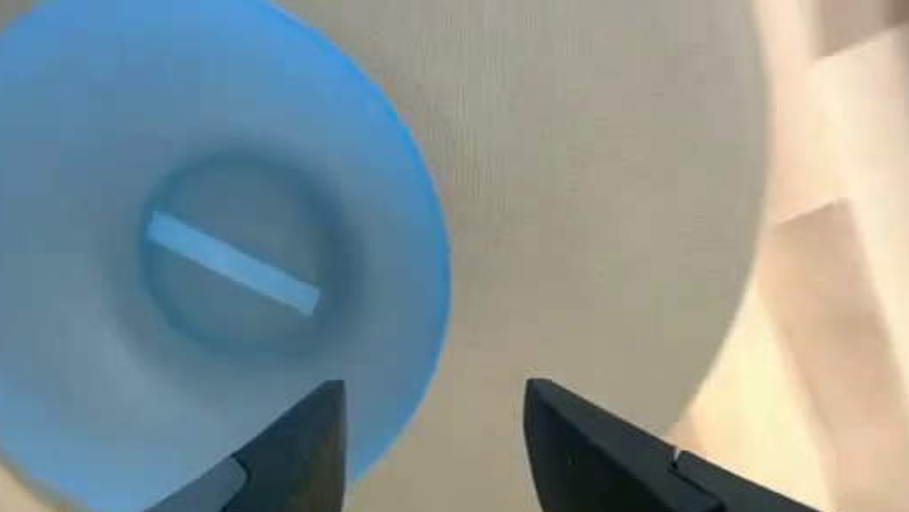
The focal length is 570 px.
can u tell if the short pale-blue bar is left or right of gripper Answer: left
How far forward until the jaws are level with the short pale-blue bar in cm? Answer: 13.9 centimetres
